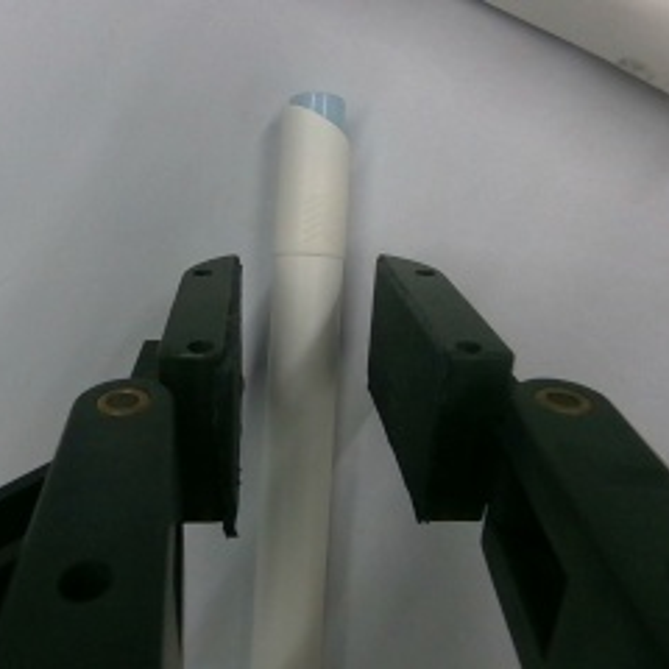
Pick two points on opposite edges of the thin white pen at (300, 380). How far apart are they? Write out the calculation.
Real span ≈ 1.2 cm
Edge pixels: (270, 379), (339, 383)
Apparent span = sqrt((339 - 270)^2 + (383 - 379)^2) = 69 px
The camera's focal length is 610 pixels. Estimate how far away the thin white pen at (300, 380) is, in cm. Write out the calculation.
Depth = focal length * real span / apparent span = 610 * 1.2 / 69 = 10.6 cm
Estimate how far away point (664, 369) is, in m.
0.112
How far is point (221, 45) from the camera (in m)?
0.117
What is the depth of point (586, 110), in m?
0.112
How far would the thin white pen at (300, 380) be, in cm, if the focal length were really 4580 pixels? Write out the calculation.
Depth = focal length * real span / apparent span = 4580 * 1.2 / 69 = 79.7 cm
